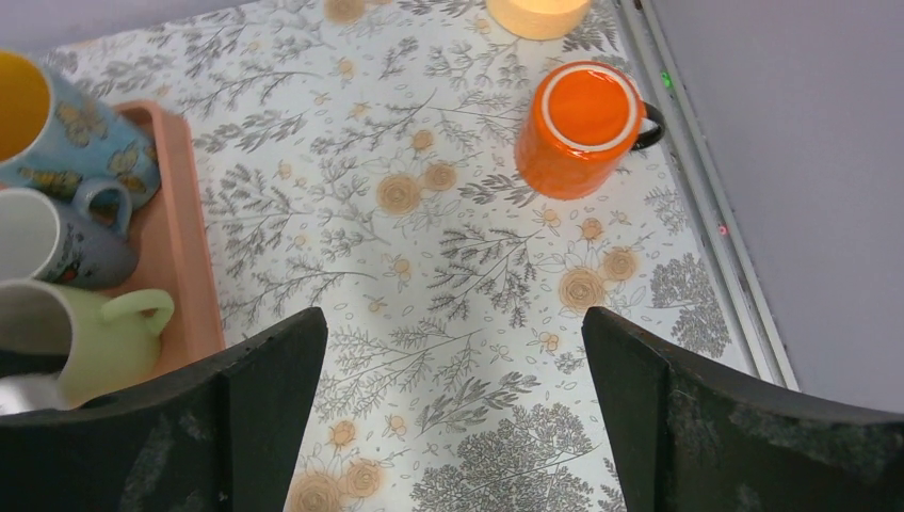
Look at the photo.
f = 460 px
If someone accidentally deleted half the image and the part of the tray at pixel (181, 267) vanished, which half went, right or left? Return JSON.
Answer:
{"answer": "left"}
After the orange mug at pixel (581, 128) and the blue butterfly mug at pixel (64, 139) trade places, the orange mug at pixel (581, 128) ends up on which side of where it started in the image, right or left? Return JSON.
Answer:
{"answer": "left"}
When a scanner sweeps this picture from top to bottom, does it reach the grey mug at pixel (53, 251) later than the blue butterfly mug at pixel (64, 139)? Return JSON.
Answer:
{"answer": "yes"}
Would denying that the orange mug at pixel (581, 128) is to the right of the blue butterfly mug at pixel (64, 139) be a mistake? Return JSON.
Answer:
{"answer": "yes"}
